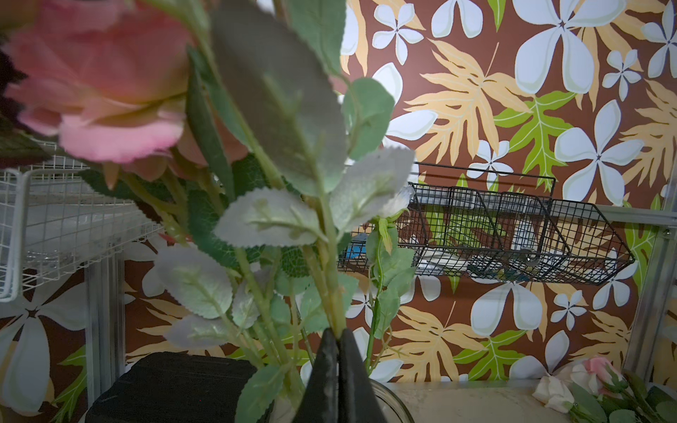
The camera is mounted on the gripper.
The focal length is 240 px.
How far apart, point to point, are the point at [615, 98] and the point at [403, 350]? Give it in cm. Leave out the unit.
68.9
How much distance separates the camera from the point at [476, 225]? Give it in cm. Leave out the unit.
50.9
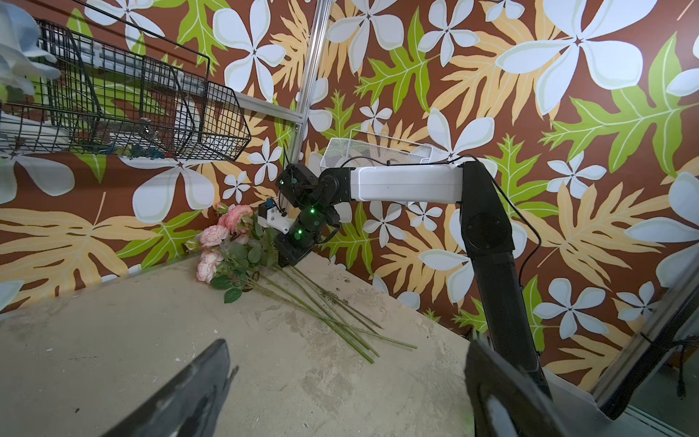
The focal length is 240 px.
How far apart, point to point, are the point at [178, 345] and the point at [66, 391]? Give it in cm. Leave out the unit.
12.4
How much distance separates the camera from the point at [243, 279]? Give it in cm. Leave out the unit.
57.3
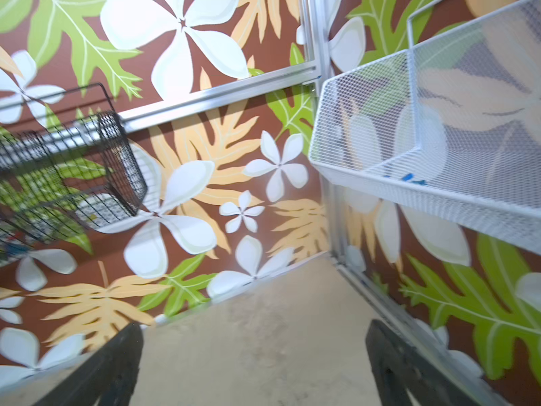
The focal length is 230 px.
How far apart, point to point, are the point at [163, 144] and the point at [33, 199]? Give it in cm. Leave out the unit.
23.5
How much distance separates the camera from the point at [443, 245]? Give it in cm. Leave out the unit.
33.1
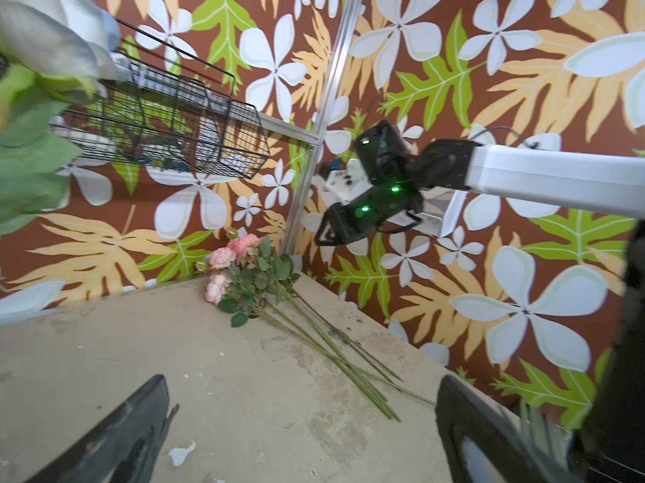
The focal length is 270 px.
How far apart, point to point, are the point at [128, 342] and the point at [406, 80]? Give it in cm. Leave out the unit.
81.7
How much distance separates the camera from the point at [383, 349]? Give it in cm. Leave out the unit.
64.9
